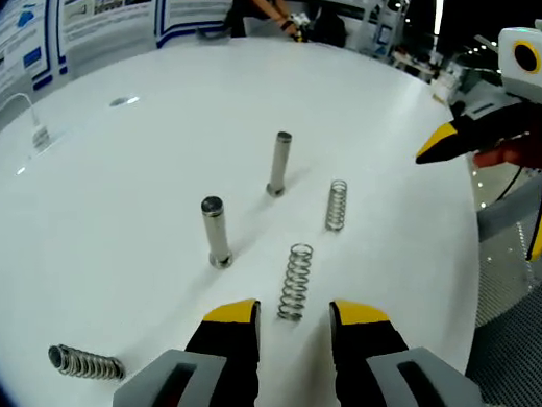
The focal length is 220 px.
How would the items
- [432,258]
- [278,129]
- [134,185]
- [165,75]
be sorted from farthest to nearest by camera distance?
[165,75] → [278,129] → [134,185] → [432,258]

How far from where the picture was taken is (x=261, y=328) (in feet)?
0.396

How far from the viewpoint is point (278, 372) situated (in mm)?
102

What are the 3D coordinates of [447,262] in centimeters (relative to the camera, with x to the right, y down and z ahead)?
(17.1, 6.0, 16.0)

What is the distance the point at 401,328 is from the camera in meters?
0.121

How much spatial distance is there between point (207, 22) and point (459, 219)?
2.650 m

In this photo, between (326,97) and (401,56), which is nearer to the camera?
(326,97)

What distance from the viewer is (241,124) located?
0.275 meters

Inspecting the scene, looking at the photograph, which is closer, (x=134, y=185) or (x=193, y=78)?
(x=134, y=185)

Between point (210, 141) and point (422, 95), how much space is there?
35.33 inches

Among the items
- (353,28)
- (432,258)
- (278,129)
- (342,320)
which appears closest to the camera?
(342,320)

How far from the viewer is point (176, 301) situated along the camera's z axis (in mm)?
125

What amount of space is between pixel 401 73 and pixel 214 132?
55.04 inches

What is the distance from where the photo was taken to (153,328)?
110mm

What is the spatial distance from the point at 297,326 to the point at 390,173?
0.692 feet

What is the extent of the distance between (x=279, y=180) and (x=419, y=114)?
52.3 cm

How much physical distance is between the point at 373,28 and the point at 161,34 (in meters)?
2.600

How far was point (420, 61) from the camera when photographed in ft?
12.528

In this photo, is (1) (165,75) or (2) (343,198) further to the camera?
(1) (165,75)

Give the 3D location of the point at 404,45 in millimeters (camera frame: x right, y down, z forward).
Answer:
(3205, -3925, 3653)

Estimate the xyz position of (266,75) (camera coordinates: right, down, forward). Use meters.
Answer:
(-0.016, -0.293, 0.448)

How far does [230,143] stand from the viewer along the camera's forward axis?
0.245 metres

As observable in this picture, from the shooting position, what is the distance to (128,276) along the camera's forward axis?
130 millimetres
